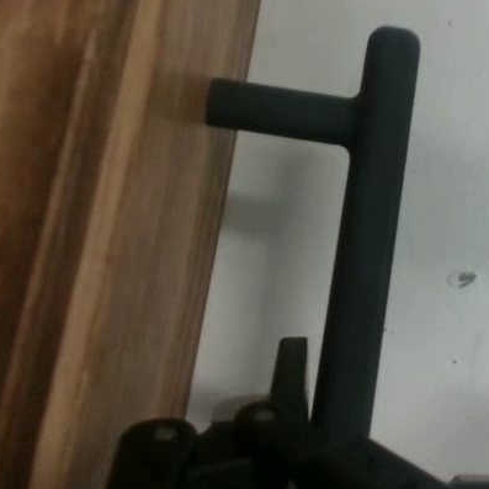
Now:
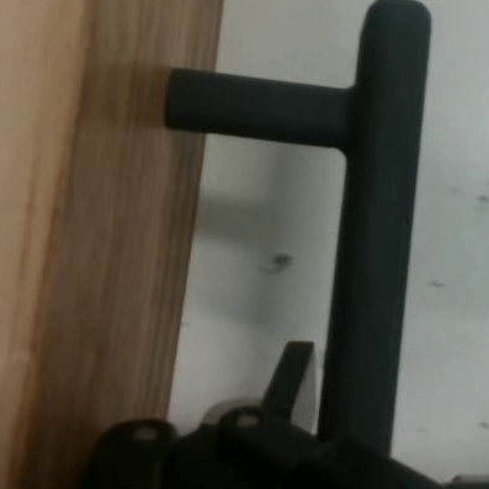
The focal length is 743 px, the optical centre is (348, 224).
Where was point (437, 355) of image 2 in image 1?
out of view
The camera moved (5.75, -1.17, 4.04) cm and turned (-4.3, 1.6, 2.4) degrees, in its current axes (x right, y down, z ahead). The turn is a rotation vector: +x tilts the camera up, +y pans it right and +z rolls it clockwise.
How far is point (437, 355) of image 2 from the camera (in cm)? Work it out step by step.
Same point in image 1: out of view, so can't triangulate
Estimated depth ≈ 22.4 cm
